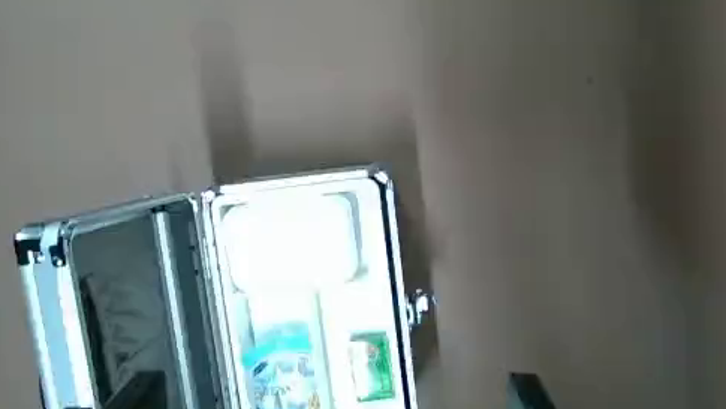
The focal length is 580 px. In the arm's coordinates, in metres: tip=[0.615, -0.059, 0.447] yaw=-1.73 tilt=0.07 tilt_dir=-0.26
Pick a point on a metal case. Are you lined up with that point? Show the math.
Metal case: pixel (136, 286)
Where the gripper would land: (365, 228)
Error right in the image ≈ -0.172 m
Error up in the image ≈ -0.037 m
Image right, in the arm's axes = (cos(yaw), sin(yaw)) = (cos(-1.73), sin(-1.73)) = (-0.159, -0.987)
Image up, in the arm's axes = (-sin(yaw), cos(yaw)) = (0.987, -0.159)
Move = error right × image right + error up × image up = -0.172 × (-0.159, -0.987) + (-0.037) × (0.987, -0.159) = (-0.009, 0.176) m
New position = tip + move = (0.615, -0.059) + (-0.009, 0.176) = (0.606, 0.117) m
Length of the move = √((-0.009)² + 0.176²) = 0.176 m
Lined up (within 0.02 m)? 0.176 ≥ 0.02, so no
